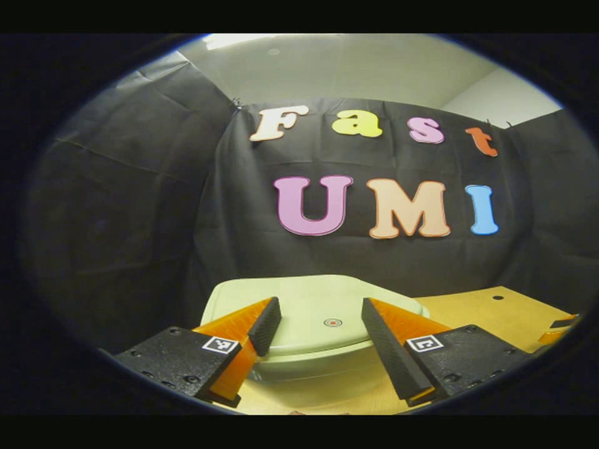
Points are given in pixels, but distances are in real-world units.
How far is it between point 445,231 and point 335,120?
32.57 inches

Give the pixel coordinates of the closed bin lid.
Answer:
(320,312)

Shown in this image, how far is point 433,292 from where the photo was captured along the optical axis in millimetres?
646

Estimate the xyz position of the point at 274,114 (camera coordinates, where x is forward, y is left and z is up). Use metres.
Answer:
(0.990, 0.167, 0.734)

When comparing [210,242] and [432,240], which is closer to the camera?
[432,240]

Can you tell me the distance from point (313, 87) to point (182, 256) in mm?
2476

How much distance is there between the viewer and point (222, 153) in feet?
2.99

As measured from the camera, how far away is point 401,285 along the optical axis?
26.79 inches

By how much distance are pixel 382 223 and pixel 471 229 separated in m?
0.41

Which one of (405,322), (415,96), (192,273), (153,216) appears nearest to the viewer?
(405,322)

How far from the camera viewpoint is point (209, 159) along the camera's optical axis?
877 mm

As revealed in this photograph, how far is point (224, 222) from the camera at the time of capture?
0.82 m

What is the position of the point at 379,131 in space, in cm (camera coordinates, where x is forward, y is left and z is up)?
(83.1, -39.1, 53.9)

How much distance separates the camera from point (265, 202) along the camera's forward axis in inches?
31.92

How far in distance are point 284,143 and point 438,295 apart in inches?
42.23

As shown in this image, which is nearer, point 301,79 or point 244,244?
point 244,244

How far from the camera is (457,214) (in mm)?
622

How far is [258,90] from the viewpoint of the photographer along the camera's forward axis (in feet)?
6.37
